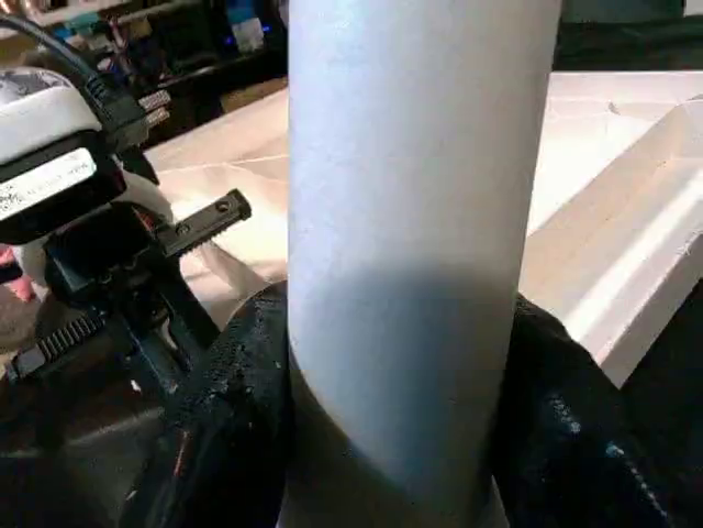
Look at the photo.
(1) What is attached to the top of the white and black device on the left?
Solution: A black cable
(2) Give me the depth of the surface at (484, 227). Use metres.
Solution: 0.066m.
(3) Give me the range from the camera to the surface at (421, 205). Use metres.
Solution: 0.063m.
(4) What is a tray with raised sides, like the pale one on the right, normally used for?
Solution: Holding or carrying things
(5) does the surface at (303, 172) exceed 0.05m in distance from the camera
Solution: Yes.
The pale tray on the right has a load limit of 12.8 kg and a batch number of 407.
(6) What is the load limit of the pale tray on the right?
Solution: The load limit of the pale tray is 12.8 kg.
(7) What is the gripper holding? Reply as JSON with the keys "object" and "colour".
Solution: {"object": "tube", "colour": "white"}
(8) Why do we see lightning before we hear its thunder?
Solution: Light travels through air much faster than sound does.
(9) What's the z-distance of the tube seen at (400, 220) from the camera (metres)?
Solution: 0.064m.
